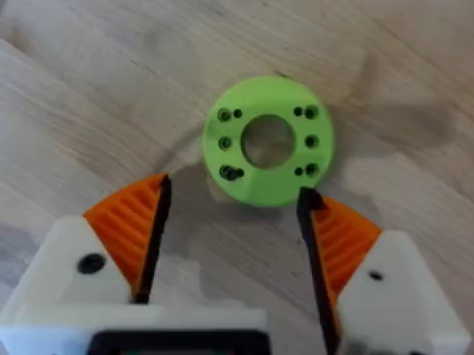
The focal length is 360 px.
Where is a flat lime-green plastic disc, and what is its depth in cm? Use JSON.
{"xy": [270, 94], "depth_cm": 23.8}
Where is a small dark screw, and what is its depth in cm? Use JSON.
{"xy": [227, 175], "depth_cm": 24.8}
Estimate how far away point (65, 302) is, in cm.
12.0
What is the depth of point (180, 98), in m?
0.26
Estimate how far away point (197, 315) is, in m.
0.11
